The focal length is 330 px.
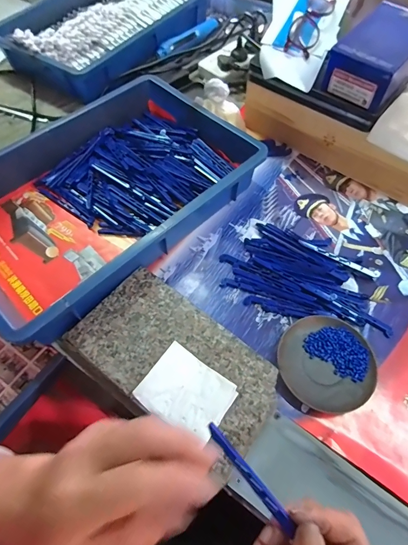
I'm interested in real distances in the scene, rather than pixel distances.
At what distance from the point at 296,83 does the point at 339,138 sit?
0.117 meters

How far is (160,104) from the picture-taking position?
0.640 metres

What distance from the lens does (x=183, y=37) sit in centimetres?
71.5

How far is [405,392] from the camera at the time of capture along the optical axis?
39.6cm

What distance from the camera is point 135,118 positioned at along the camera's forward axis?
63.1 cm

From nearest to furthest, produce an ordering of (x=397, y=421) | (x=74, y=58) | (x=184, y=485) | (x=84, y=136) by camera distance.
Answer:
(x=184, y=485) < (x=397, y=421) < (x=84, y=136) < (x=74, y=58)

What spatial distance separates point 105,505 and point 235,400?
22.3cm

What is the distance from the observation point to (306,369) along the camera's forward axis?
15.83 inches

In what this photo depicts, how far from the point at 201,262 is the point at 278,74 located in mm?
301

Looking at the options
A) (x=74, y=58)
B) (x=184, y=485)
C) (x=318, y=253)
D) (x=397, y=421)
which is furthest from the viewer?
(x=74, y=58)

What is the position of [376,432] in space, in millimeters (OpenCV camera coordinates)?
(197, 182, 373)

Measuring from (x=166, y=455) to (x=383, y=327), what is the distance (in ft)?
1.200

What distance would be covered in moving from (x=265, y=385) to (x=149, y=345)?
145 millimetres

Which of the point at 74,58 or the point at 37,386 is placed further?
the point at 74,58

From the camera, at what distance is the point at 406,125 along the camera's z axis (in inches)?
16.86

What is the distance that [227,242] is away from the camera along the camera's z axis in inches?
20.03

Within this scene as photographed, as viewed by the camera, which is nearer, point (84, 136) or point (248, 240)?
point (248, 240)

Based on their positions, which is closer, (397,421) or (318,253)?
(397,421)

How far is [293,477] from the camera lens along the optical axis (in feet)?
1.113

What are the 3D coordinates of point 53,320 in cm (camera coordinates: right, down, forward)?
(-16.7, 5.3, 36.9)

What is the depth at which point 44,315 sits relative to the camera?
0.365 metres

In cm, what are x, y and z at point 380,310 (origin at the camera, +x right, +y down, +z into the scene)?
(24.2, 5.2, 45.0)

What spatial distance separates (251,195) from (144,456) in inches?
17.86
